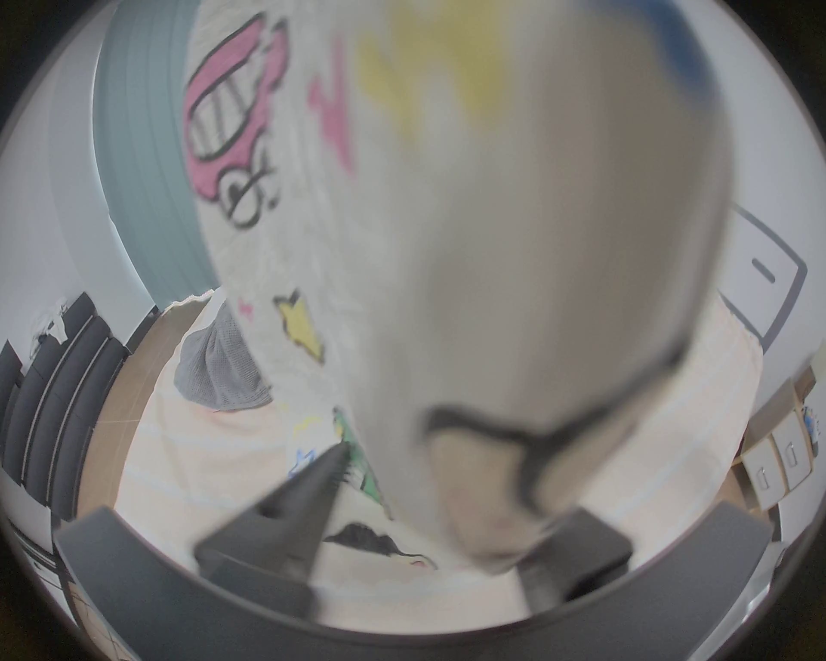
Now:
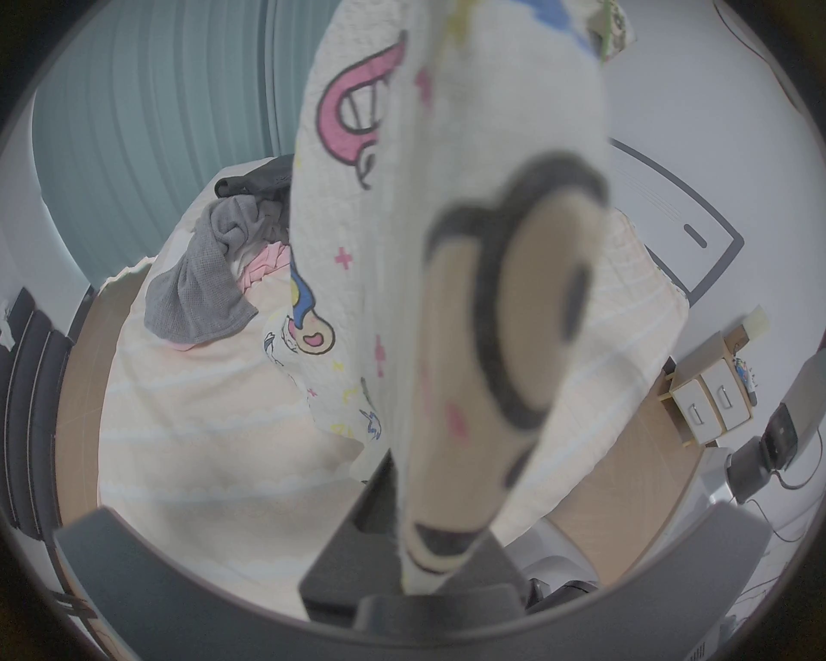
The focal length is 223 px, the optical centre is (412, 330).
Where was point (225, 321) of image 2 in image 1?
[252, 394]
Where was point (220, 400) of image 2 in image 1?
[237, 477]
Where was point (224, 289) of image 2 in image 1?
[251, 362]
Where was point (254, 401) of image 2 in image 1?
[268, 488]
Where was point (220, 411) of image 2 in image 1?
[235, 489]
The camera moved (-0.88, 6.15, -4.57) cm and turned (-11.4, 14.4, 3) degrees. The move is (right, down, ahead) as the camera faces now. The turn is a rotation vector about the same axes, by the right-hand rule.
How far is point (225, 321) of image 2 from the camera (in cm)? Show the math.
Same point in image 1: (252, 394)
Lens distortion: too large to triangulate
Depth by eye ≈ 23.8 cm
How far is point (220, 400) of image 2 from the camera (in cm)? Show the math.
Same point in image 1: (237, 477)
Lens distortion: too large to triangulate
Depth by eye ≈ 20.3 cm
